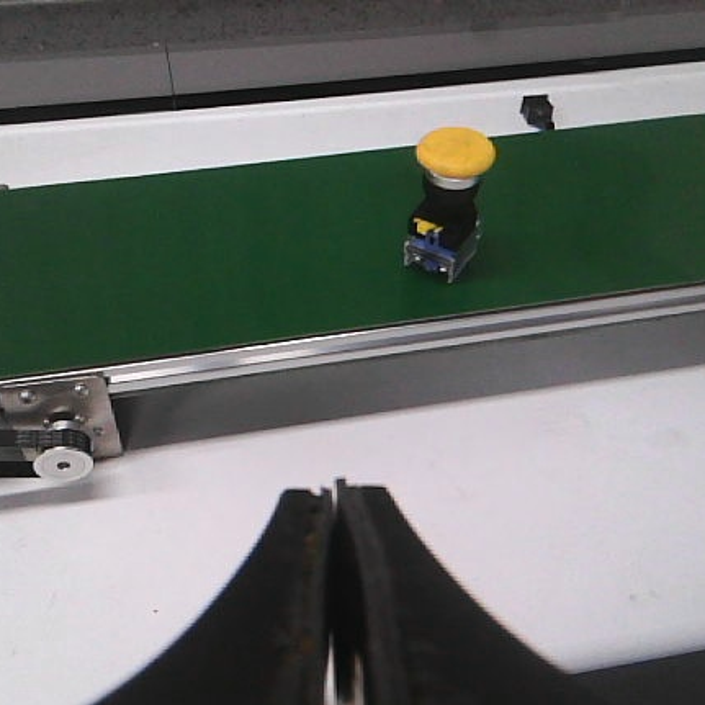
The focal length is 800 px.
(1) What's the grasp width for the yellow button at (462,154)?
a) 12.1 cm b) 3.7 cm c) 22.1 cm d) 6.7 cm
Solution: b
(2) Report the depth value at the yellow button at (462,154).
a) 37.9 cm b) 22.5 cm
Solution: a
